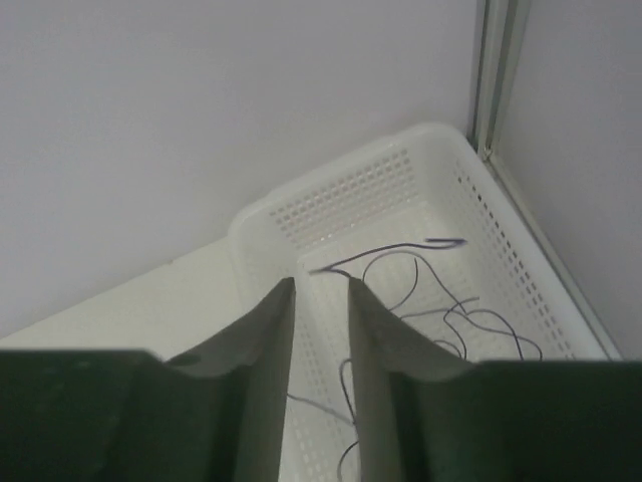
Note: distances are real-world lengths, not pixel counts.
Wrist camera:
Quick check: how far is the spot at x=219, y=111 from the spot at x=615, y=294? Looks like 40.7 centimetres.
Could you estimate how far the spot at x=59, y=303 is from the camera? Close to 57.3 centimetres.
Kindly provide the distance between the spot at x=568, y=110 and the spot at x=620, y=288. I get 17.0 centimetres.
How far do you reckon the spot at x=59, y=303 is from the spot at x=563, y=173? The distance is about 67.1 centimetres.
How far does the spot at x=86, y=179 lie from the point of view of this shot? The depth is 37.4 centimetres.
